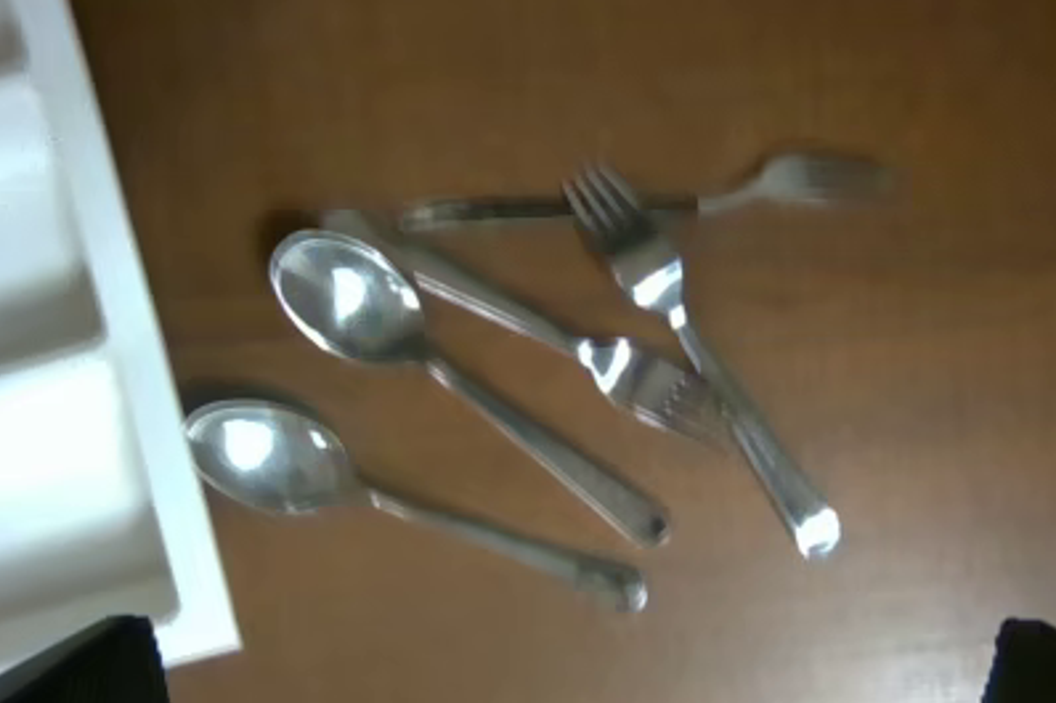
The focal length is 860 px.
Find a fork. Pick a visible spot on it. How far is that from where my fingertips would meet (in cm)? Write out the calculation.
Where the fingertips would meet: pixel (563, 660), depth: about 9.5 cm
Fork: pixel (622, 232), depth: about 35.9 cm
Forward = object depth - fingertip depth = 35.9 - 9.5 = 26.4 cm
Right of the fingertips: about 2.4 cm
Down from the fingertips: about -8.1 cm
Total distance = sqrt(forward^2 + right^2 + down^2) = sqrt(26.4^2 + 2.4^2 + (-8.1)^2) = 27.7 cm
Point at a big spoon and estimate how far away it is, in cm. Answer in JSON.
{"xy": [269, 454], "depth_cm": 34.7}
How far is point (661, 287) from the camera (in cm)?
36.0
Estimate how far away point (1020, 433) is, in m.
0.365
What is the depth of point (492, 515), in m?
0.358
